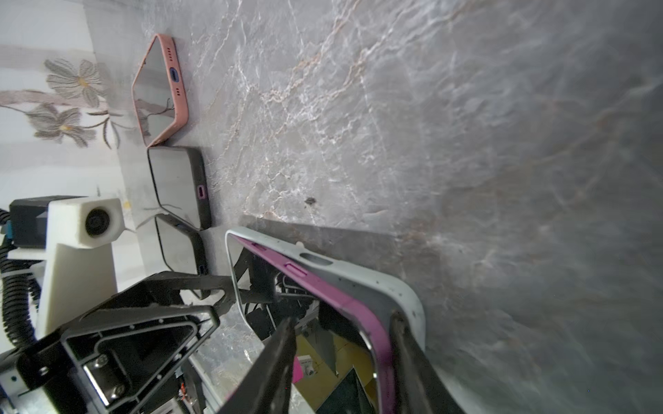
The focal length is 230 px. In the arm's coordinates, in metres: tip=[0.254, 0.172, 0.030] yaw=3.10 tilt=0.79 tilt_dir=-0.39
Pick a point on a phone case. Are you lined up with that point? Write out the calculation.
Phone case: at (358, 279)
Spot straight below the gripper: (367, 307)
Offset right in the image ≈ 0.001 m
Offset up in the image ≈ 0.018 m
Image right, in the arm's axes = (cos(yaw), sin(yaw)) = (cos(3.10), sin(3.10)) = (-0.999, 0.042)
Image up, in the arm's axes = (-sin(yaw), cos(yaw)) = (-0.042, -0.999)
Move = offset right × image right + offset up × image up = 0.001 × (-0.999, 0.042) + 0.018 × (-0.042, -0.999) = (-0.002, -0.018) m
Goal = tip + move = (0.254, 0.172) + (-0.002, -0.018) = (0.252, 0.154) m
Distance to move = √((-0.002)² + (-0.018)²) = 0.018 m
Lined up (within 0.02 m)? 0.018 < 0.02, so yes
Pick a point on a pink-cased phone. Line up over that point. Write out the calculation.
Pink-cased phone: at (161, 90)
Spot straight below the gripper: (367, 307)
Offset right in the image ≈ -0.232 m
Offset up in the image ≈ 0.115 m
Image right, in the arm's axes = (cos(yaw), sin(yaw)) = (cos(3.10), sin(3.10)) = (-0.999, 0.042)
Image up, in the arm's axes = (-sin(yaw), cos(yaw)) = (-0.042, -0.999)
Move = offset right × image right + offset up × image up = -0.232 × (-0.999, 0.042) + 0.115 × (-0.042, -0.999) = (0.227, -0.125) m
Goal = tip + move = (0.254, 0.172) + (0.227, -0.125) = (0.481, 0.047) m
Distance to move = √(0.227² + (-0.125)²) = 0.259 m
Lined up before the move (within 0.02 m)? 0.259 ≥ 0.02, so no
